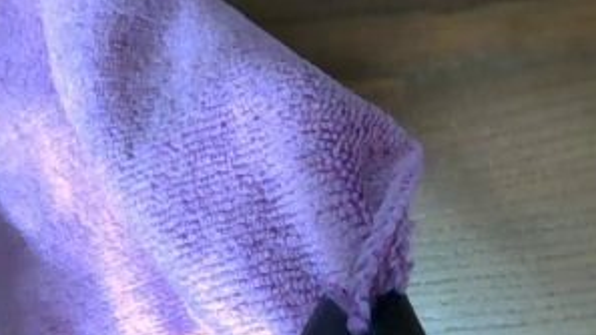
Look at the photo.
**Question:** Who's closer to the camera, the spot at pixel <548, 135> or the spot at pixel <15, 221>? Answer in a sentence.
**Answer:** The closer one is the spot at pixel <548, 135>.

**Question:** Which is further off, the spot at pixel <31, 323> or the spot at pixel <356, 65>? Answer in a sentence.
**Answer:** The spot at pixel <31, 323> is the more distant one.

**Question:** In this picture, how far from the camera is the spot at pixel <67, 49>, in millimeters? Tell me briefly.
**Answer:** Roughly 204 mm.

**Question:** Tell me how far it is between the spot at pixel <336, 19> and the spot at pixel <356, 65>. (Unit: millimeters) Answer in a sentence.
**Answer:** My estimate is 17 mm.

**Question:** Need depth of the spot at pixel <336, 19> from the camera. (Unit: millimeters) Tell me briefly.
**Answer:** Around 209 mm.

**Question:** So how far away from us is the spot at pixel <129, 103> in this picture, in millimeters? Tell me briefly.
**Answer:** Maybe 189 mm.

